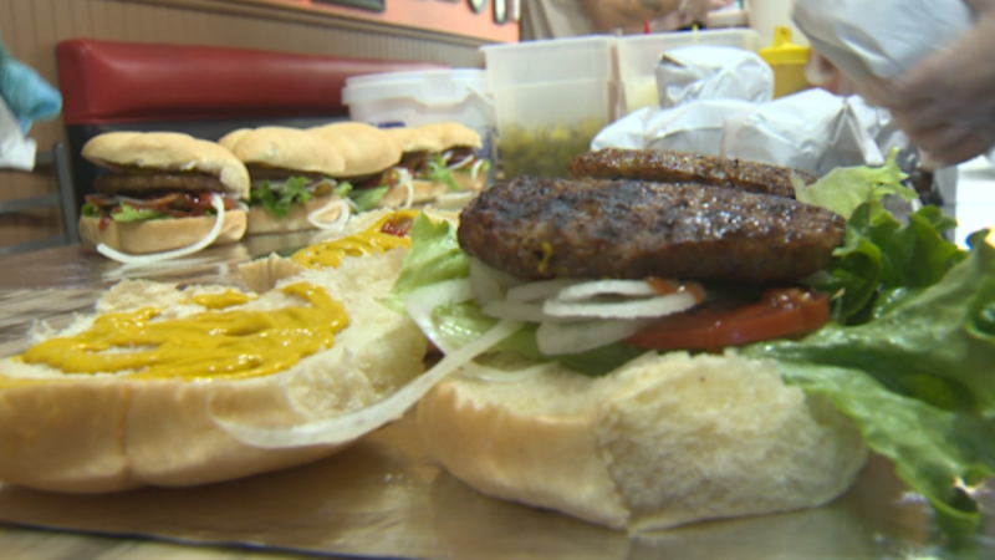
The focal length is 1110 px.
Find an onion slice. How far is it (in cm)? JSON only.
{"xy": [373, 411], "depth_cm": 28.9}
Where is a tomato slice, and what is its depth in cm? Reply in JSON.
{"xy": [740, 322], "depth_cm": 28.8}
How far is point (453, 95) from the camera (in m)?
1.15
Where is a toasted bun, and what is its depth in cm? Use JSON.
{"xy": [646, 442], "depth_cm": 27.4}
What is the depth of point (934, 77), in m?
0.45
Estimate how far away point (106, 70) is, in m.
0.97
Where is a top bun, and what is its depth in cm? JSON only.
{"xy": [168, 156], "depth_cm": 79.9}
